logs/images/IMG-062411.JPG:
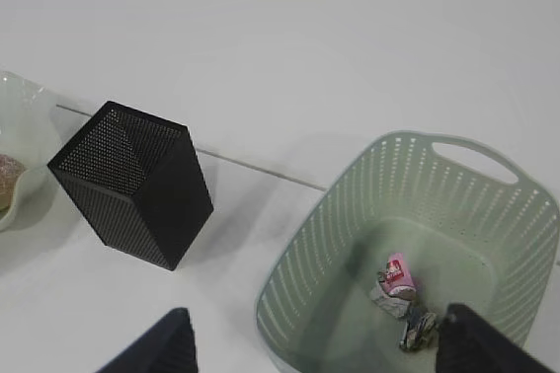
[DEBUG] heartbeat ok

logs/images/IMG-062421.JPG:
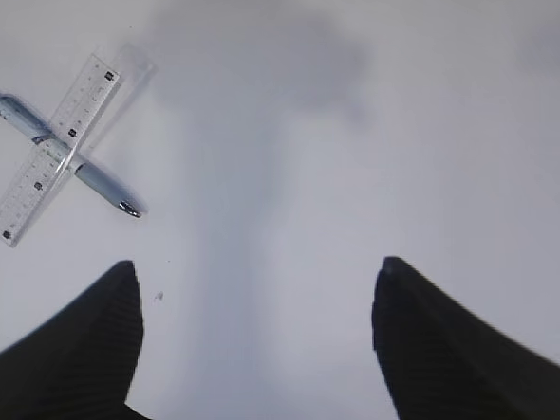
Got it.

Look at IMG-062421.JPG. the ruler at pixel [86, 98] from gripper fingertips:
0.247 m.
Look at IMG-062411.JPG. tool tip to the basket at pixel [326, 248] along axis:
0.241 m.
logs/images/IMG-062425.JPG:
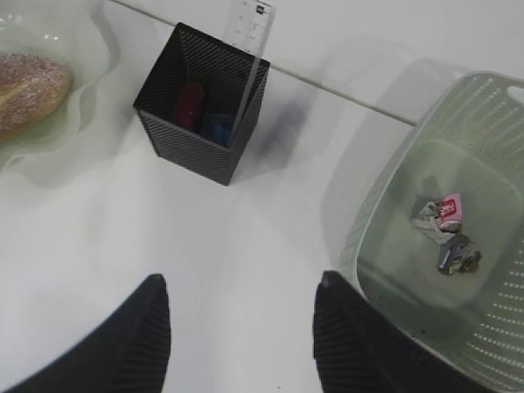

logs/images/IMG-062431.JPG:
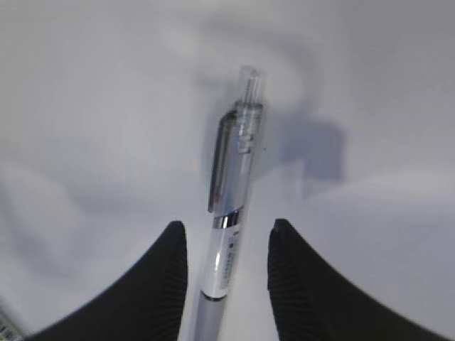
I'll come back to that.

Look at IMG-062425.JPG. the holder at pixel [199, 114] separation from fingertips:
0.263 m.
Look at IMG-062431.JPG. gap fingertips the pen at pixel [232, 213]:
0.022 m.
